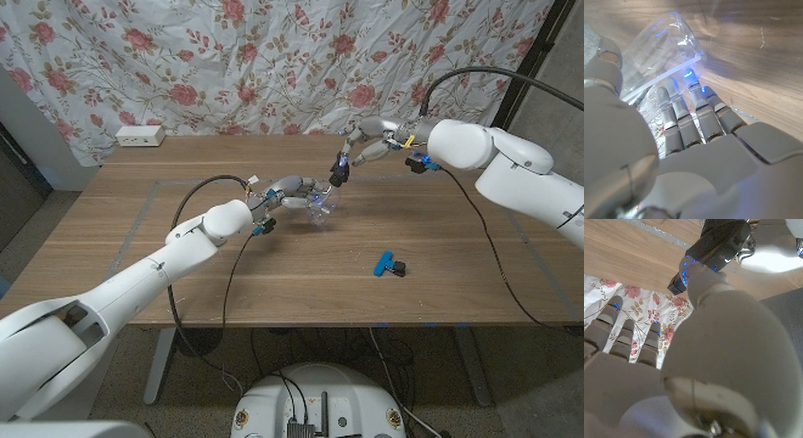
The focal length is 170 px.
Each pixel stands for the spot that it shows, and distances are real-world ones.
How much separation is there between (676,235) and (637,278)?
22.3 cm

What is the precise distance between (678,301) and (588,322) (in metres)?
0.378

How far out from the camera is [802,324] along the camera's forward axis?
184.8 centimetres

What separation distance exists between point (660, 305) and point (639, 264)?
8.23 inches

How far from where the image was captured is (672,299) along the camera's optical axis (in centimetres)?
70.0

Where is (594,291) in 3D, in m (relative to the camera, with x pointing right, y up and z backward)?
(-0.311, 0.107, -0.473)

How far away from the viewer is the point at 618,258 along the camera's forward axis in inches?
16.14

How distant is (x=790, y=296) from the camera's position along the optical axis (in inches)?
75.35

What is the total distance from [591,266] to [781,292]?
786 mm

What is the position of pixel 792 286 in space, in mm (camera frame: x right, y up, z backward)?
(404, 165, -780)

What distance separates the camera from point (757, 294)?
81.3 cm

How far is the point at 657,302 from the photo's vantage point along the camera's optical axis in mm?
637

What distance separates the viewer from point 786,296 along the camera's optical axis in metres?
1.933

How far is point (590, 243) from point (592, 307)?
190mm

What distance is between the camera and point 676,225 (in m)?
0.341

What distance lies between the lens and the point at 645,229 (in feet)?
1.098

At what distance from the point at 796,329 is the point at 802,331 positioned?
45mm

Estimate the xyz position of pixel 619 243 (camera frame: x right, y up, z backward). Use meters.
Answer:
(-0.172, 0.183, -0.358)

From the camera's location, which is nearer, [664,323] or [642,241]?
[642,241]
